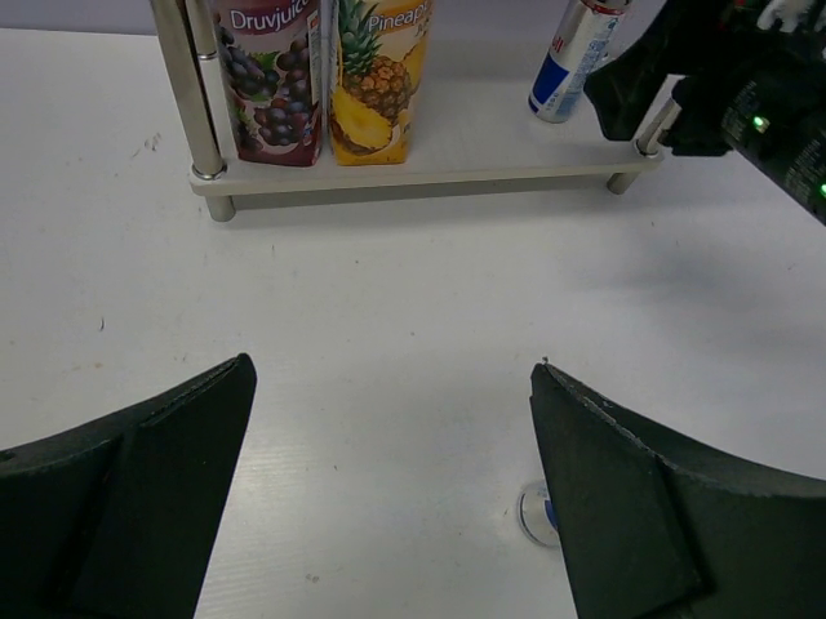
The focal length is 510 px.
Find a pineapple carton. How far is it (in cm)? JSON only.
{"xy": [380, 35], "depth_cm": 35.4}
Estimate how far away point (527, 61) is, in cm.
58.6
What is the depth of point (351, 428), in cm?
43.4
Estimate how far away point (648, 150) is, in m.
0.54
